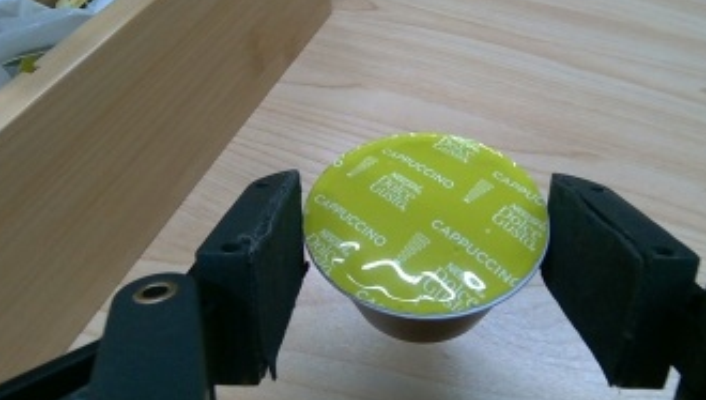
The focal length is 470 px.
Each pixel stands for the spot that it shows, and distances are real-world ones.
The direct distance between the spot at pixel (309, 71) and the spot at pixel (375, 294) works out to 18.0 cm.
The distance between the lens and the spot at pixel (499, 212) is 8.5 cm.
Going straight from the spot at pixel (289, 274) to the spot at pixel (512, 137) covers 14.8 cm.
The estimated depth of the spot at pixel (309, 71) from the camera is 23.6 cm.
